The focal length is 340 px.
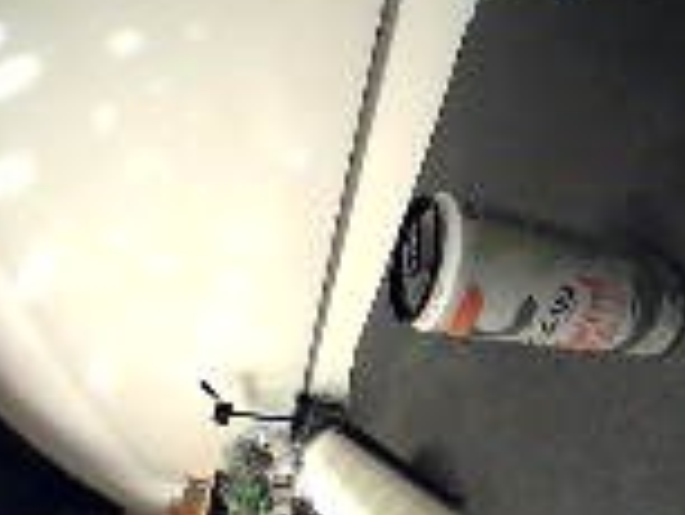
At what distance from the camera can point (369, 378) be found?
85.3cm

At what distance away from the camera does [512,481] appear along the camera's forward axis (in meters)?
0.25

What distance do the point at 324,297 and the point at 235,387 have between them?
2.329 ft

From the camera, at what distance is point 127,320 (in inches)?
47.28

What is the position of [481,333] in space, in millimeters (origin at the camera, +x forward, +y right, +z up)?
(131, 56, -30)

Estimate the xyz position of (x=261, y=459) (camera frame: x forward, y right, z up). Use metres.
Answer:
(1.594, -0.419, -1.050)

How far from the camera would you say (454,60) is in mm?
612

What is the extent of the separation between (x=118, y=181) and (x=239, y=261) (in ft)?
1.36

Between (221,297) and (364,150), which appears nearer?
(364,150)

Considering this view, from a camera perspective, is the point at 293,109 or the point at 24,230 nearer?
the point at 293,109

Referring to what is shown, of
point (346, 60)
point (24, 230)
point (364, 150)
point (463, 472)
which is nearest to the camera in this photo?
point (463, 472)

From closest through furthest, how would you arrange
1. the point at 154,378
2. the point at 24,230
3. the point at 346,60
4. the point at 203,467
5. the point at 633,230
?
the point at 633,230 → the point at 346,60 → the point at 24,230 → the point at 154,378 → the point at 203,467

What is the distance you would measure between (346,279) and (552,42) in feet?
2.60

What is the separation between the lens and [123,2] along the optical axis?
552 mm

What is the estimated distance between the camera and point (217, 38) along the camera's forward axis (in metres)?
0.61

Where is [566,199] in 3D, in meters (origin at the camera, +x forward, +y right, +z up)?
(0.265, 0.192, 0.052)

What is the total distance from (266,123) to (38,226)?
92.3cm

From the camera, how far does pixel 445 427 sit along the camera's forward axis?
39.9 centimetres

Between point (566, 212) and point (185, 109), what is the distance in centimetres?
76.9

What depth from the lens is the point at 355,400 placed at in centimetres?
94.8

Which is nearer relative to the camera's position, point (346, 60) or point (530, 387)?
point (530, 387)

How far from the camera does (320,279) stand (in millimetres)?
1010

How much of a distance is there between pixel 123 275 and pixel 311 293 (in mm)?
657
